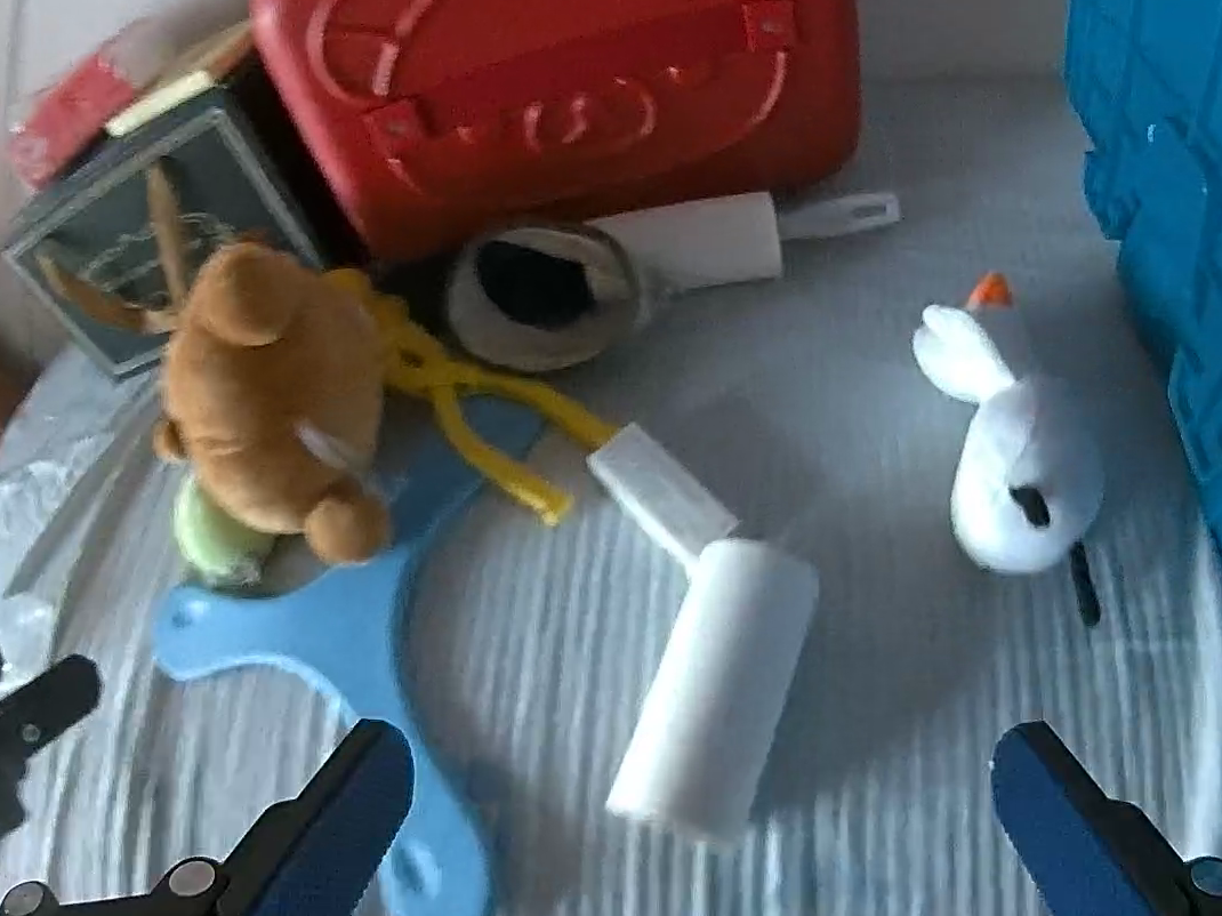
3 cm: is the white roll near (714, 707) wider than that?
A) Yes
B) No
A) Yes
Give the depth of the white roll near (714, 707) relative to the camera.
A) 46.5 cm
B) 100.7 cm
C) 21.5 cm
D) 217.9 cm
C) 21.5 cm
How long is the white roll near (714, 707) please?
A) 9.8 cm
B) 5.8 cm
A) 9.8 cm
